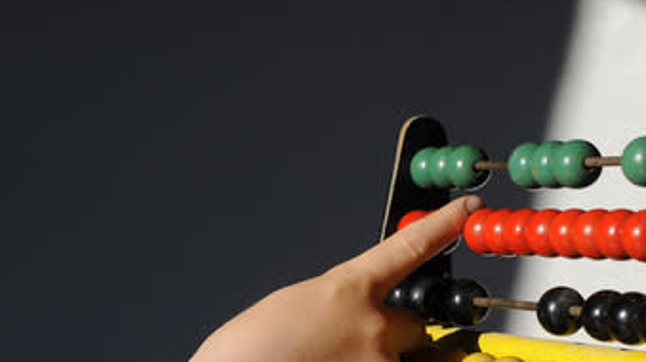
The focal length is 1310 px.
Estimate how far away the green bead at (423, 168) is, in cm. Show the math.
Endpoints: (425, 147), (424, 188)
Real size ≈ 2.9 cm
Size in pixels = √((425 - 424)² + (188 - 147)²) = 41 px
Depth = focal length · real size / size in pixels = 1310 · 2.9 / 41 = 92.7 cm
